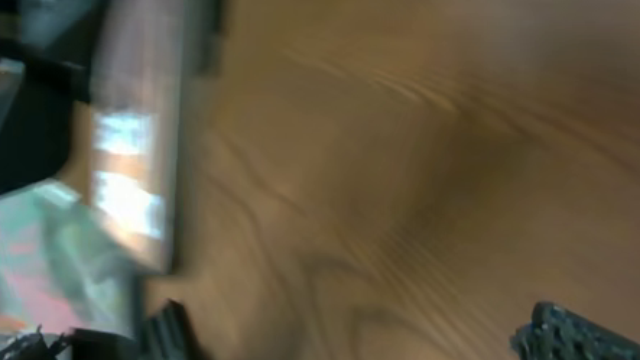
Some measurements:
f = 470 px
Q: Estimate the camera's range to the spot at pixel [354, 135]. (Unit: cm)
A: ~57.9 cm
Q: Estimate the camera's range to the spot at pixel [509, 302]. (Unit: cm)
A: ~34.7 cm
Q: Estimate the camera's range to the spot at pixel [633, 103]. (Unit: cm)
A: ~38.1 cm
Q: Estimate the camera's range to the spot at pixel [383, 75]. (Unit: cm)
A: ~61.4 cm
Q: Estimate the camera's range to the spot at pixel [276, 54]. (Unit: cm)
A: ~88.0 cm
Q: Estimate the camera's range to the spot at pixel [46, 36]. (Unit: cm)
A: ~14.4 cm
